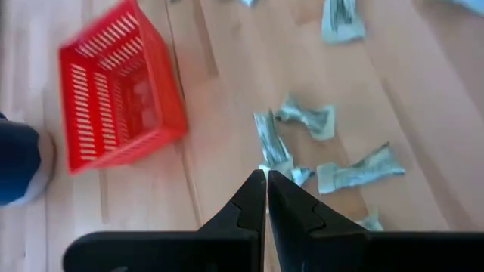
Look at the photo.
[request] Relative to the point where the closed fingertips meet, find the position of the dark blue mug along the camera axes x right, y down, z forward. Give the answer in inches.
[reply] (-10.4, -0.1, 6.9)
